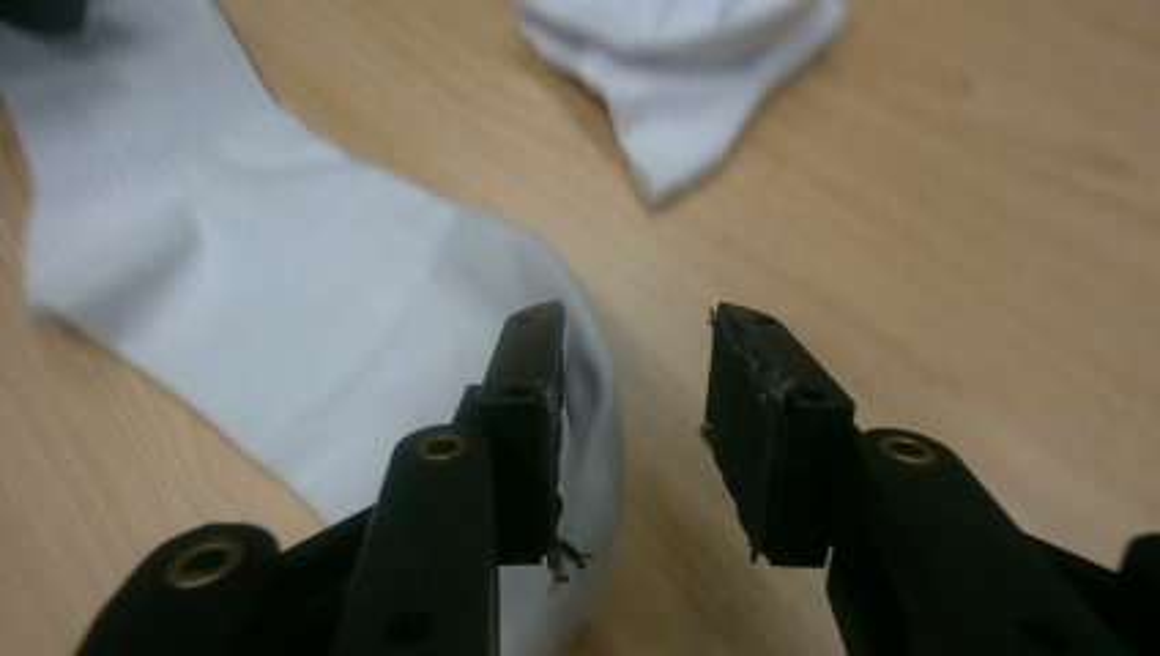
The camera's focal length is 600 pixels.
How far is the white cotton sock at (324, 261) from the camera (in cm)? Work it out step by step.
Real size ≈ 8.0 cm
Edge pixels: (210, 419), (386, 176)
Size in the image = √((386 − 210)² + (419 − 176)²) = 300 px
Distance from the camera = focal length × real size ÷ size in the image = 600 × 8.0 ÷ 300 = 16.0 cm
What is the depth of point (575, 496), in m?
0.136
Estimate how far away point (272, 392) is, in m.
0.147
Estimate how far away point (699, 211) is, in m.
0.170
